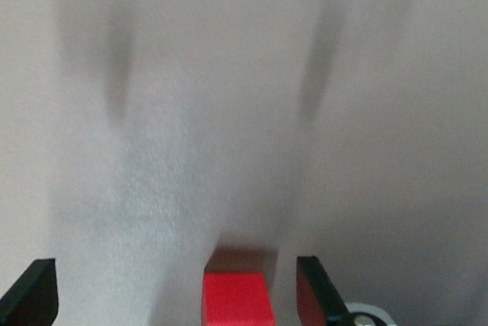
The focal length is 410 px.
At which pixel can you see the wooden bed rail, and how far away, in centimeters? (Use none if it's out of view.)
none
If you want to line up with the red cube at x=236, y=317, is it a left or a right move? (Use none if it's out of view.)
Right.
